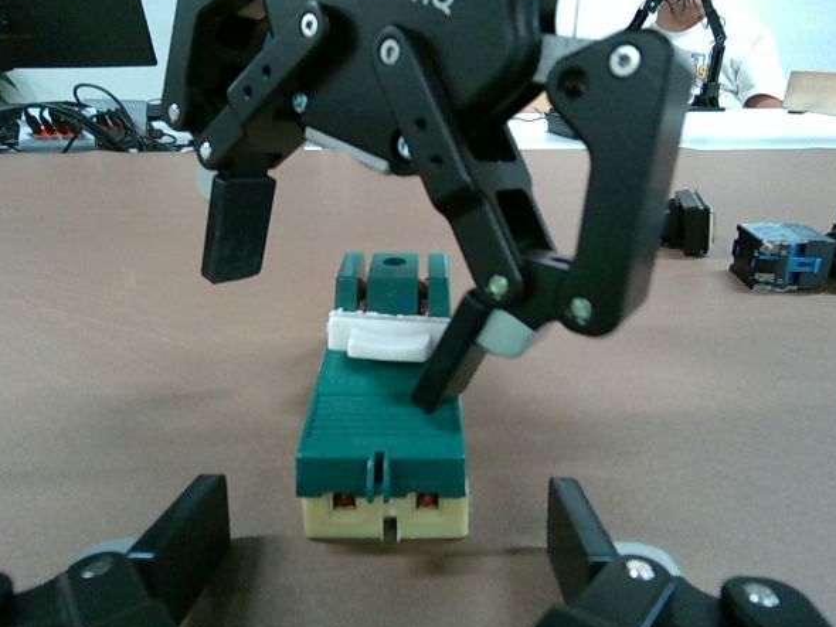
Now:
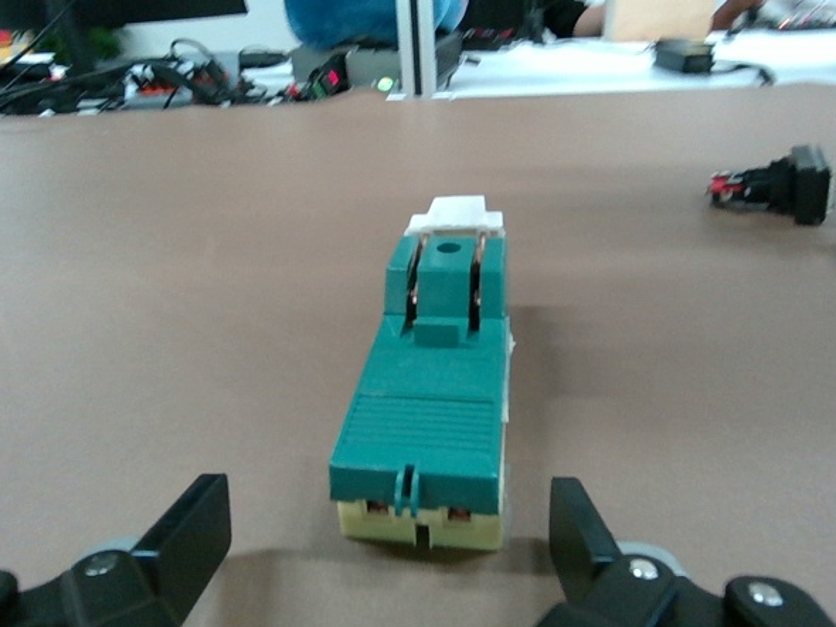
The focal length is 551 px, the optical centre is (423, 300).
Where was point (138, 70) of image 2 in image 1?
[34, 112]
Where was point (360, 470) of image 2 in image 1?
[329, 460]
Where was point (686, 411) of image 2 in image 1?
[618, 406]
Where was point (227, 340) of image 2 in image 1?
[158, 365]
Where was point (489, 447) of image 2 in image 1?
[455, 432]
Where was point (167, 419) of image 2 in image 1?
[98, 443]
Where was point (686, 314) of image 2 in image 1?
hidden
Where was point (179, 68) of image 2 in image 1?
[81, 113]
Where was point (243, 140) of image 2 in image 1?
[156, 183]
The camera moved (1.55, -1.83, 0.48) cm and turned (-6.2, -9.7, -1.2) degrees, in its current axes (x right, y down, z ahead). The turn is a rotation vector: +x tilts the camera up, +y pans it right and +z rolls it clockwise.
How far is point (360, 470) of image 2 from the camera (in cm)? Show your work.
Match in image 1: (329, 460)
Lens distortion: small
With the camera's turn undone = (329, 460) rotated by (6.2, 9.7, 1.2) degrees = (422, 394)
Parallax in y = 394 - 470 = -76 px
Pixels from centre = 394 - 300 = 94 px
Depth = (focal length · move down - pixels from centre · move ahead) / parallax = (551 · (-1.83) - 94 · 0.48) / (-76) = (-1008.33 - 45.12) / (-76) = -1053.45 / (-76) = 13.9 cm
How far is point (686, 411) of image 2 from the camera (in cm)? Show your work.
Match in image 1: (618, 406)
Lens distortion: small
With the camera's turn undone = (618, 406) rotated by (6.2, 9.7, 1.2) degrees = (725, 356)
Parallax in y = 356 - 411 = -55 px
Pixels from centre = 356 - 300 = 56 px
Depth = (focal length · move down - pixels from centre · move ahead) / parallax = (551 · (-1.83) - 56 · 0.48) / (-55) = (-1008.33 - 26.88) / (-55) = -1035.21 / (-55) = 18.8 cm
